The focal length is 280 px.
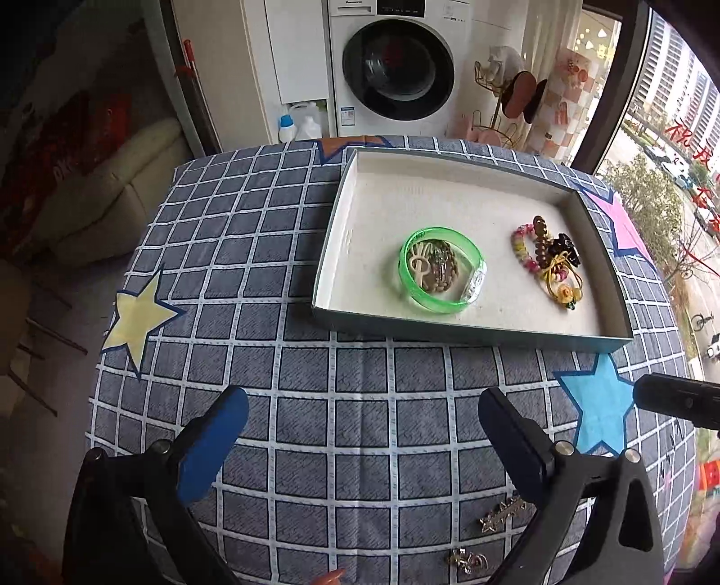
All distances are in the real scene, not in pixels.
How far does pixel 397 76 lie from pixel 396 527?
4.317 ft

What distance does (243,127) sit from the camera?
2.780 feet

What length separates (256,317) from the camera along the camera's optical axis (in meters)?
0.220

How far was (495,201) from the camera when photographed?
11.03 inches

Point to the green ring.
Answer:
(443, 277)

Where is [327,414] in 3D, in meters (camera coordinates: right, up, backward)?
(-0.025, -0.075, -0.184)

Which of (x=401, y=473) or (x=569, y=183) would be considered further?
(x=569, y=183)

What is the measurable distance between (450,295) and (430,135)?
1342 millimetres

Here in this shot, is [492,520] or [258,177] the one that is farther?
[258,177]

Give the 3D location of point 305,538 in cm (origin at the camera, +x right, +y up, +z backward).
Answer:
(-4.0, -15.9, -13.9)

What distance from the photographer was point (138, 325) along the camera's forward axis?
0.218m

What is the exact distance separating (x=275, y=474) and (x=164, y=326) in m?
0.172

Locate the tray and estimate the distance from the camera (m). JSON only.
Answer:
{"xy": [473, 333], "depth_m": 0.184}

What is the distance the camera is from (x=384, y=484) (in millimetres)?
159

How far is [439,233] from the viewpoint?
231 mm

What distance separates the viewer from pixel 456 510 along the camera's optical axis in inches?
5.78

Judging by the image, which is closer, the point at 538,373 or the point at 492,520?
the point at 492,520

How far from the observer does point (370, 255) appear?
24.4 cm

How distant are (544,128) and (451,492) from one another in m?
1.126

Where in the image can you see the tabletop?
[315,270]
